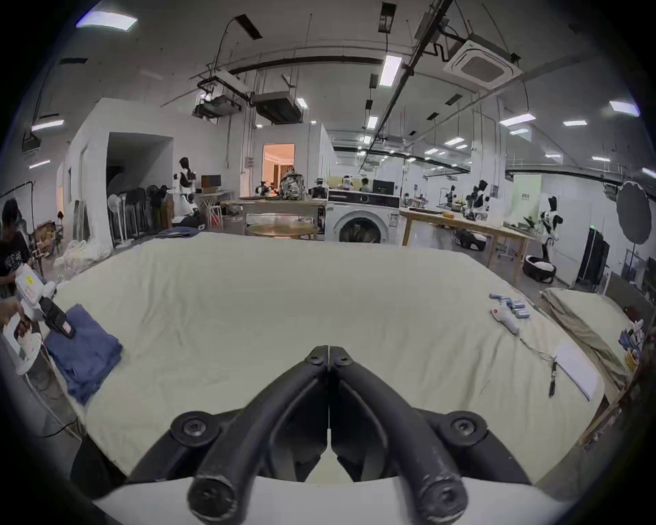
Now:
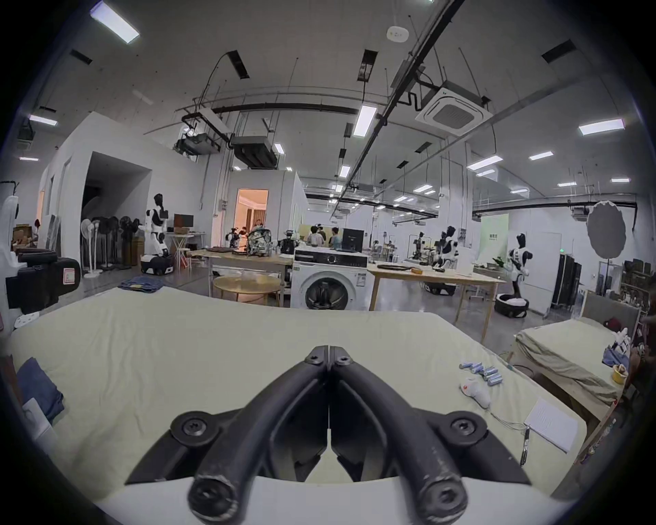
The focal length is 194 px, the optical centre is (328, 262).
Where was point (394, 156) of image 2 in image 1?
[424, 107]
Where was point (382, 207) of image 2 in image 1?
[413, 160]
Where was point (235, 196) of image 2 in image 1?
[261, 152]
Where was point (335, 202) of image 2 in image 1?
[364, 154]
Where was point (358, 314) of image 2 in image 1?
[390, 247]
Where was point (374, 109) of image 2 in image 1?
[399, 59]
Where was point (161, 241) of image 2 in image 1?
[191, 201]
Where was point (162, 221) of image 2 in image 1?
[190, 182]
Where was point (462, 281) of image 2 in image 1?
[492, 232]
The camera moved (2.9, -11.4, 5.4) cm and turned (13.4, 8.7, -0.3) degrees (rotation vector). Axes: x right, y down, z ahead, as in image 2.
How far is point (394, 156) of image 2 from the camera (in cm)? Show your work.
Match in image 1: (424, 107)
Lens distortion: too large to triangulate
Depth by eye ≈ 797.0 cm
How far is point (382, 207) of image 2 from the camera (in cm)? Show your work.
Match in image 1: (413, 160)
Lens distortion: too large to triangulate
Depth by eye ≈ 795.7 cm
